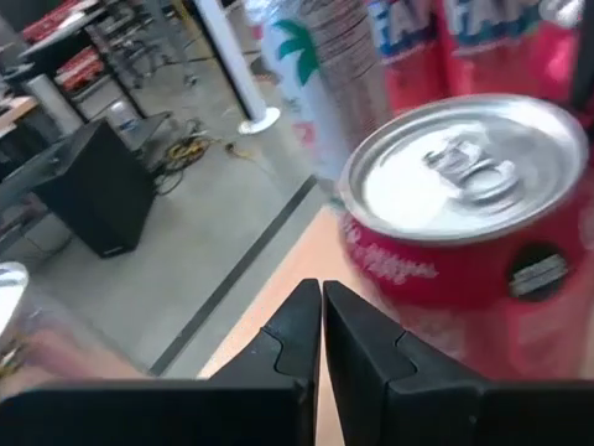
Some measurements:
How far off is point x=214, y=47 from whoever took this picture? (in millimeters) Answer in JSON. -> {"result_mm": 2352}
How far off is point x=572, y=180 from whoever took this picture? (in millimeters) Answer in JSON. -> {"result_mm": 89}
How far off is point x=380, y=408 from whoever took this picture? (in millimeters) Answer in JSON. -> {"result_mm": 60}
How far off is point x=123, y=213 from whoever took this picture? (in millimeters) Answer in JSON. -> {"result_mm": 2202}
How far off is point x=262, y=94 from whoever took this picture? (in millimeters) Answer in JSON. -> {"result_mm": 3010}
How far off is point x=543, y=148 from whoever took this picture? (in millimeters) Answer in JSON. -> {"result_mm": 99}
